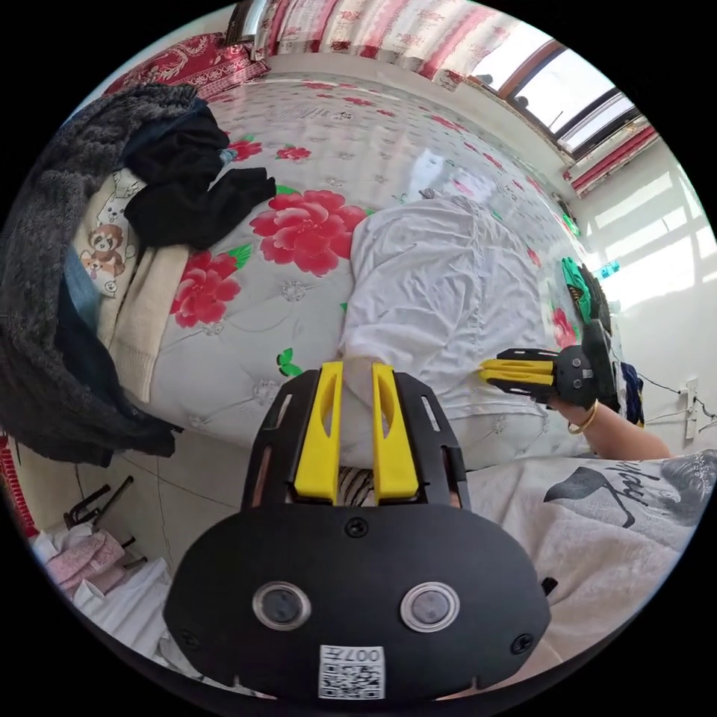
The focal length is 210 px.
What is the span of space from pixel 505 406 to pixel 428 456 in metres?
0.282

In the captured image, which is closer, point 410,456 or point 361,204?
point 410,456

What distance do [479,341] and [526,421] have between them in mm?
176

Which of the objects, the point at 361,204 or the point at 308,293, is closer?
the point at 308,293

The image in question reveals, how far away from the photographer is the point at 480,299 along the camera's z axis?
0.958ft

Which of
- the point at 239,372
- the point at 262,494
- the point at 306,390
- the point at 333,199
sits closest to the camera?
the point at 262,494

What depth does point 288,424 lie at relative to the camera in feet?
0.263

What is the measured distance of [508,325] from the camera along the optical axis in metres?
0.308

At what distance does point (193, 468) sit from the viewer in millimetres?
741

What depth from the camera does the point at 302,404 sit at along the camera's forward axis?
89mm

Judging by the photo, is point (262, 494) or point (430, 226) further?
point (430, 226)

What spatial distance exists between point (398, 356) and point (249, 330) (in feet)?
0.545

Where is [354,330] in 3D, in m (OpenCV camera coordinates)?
(-0.008, -0.037, 0.225)

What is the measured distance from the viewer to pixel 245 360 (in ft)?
0.647

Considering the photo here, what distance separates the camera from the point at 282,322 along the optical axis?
21.5cm

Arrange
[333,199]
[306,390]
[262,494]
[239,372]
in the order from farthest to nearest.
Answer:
1. [333,199]
2. [239,372]
3. [306,390]
4. [262,494]

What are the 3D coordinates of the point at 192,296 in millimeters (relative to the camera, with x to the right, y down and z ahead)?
(-202, -82, 193)

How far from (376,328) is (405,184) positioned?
32.7 centimetres

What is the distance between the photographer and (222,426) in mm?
186

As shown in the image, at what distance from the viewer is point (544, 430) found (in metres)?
0.311

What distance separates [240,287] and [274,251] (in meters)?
0.063

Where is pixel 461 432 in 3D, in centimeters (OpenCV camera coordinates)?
(13.0, 8.8, 24.8)

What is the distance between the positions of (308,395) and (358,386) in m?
0.125
